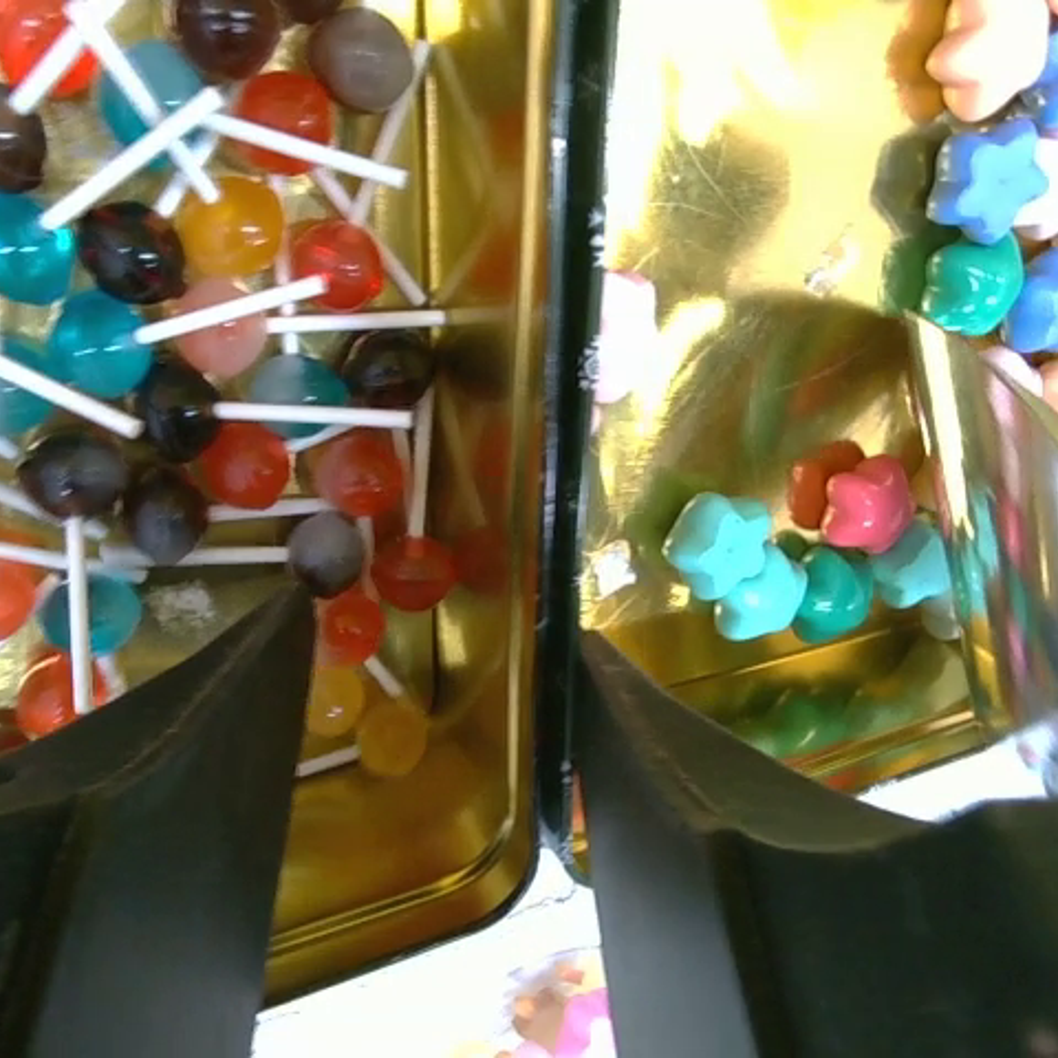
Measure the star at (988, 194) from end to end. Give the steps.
Real size ≈ 2.3 cm
Edge pixels: (973, 134), (999, 238)
Apparent size = √((999 − 973)² + (238 − 134)²) = 107 px
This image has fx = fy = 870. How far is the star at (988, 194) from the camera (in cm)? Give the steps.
Depth = focal length × real size ÷ apparent size = 870 × 2.3 ÷ 107 = 18.7 cm
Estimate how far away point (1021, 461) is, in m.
0.158
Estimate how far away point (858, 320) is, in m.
0.194
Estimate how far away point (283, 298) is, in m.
0.133
